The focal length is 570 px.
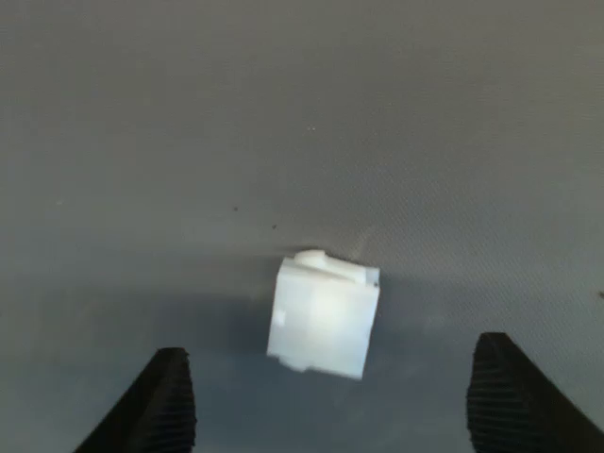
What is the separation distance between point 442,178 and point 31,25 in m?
0.109

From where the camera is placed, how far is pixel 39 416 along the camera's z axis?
0.603 ft

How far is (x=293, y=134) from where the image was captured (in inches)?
5.74

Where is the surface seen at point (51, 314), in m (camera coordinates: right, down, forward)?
(-0.074, 0.026, 0.170)

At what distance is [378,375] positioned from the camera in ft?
0.545

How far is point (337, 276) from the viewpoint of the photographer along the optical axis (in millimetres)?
151

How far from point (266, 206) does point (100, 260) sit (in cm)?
5.1

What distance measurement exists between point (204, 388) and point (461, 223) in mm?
90

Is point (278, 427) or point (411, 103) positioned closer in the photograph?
point (411, 103)

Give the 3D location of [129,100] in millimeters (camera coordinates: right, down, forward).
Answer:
(-44, -32, 147)

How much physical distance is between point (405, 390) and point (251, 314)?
5.0 cm

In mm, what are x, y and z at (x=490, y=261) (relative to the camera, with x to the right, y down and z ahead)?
(49, 10, 152)

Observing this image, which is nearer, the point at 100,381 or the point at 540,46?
the point at 540,46

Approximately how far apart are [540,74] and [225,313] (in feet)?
0.338

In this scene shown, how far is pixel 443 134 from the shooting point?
0.142m

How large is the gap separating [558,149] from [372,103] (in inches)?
1.83

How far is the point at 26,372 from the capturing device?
17.8cm

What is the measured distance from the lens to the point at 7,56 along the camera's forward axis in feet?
0.479

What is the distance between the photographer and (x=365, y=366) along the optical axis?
0.166 m

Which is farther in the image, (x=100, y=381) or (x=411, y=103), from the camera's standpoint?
(x=100, y=381)

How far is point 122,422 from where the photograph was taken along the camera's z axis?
124 millimetres
